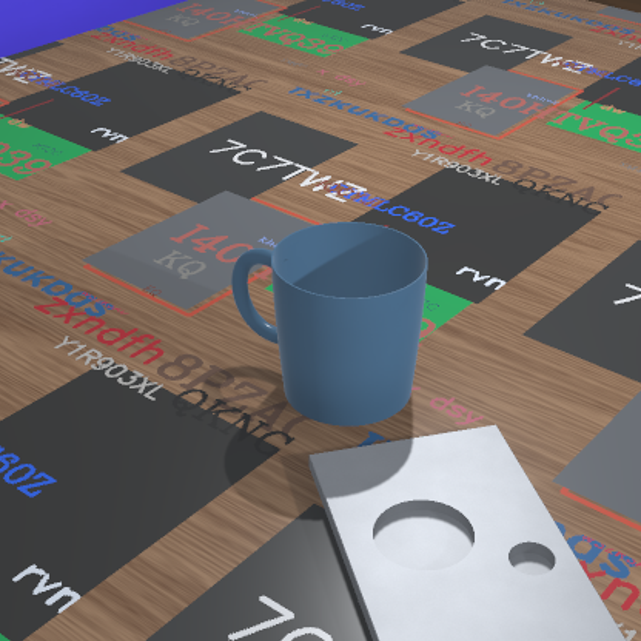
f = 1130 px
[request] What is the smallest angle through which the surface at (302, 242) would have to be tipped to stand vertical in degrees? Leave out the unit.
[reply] 1
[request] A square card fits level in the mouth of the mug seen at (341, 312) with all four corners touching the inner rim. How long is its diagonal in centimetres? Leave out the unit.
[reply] 8.8
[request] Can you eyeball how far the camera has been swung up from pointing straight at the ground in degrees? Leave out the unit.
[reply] 58
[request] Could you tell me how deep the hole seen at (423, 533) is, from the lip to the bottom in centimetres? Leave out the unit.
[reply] 0.7
